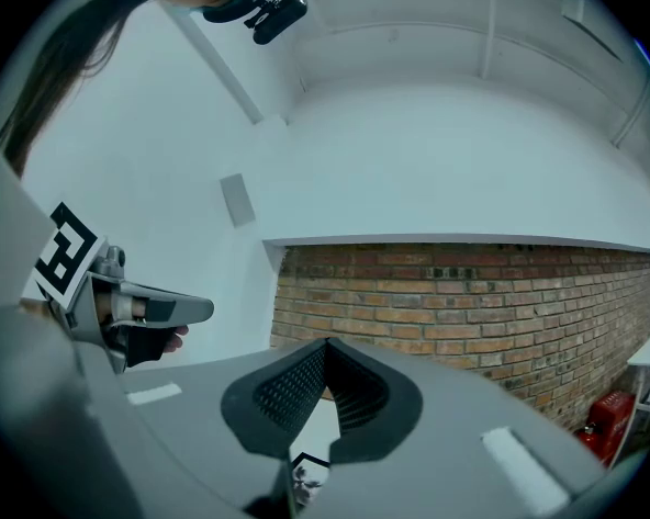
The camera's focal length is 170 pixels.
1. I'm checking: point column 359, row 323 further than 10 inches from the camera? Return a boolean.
True
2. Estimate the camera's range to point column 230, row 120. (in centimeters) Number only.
63.7
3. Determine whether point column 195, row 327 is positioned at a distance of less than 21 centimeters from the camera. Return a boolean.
False
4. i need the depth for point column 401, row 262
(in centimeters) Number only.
64.3
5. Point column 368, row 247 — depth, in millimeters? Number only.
706
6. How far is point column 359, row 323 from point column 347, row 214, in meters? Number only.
0.432
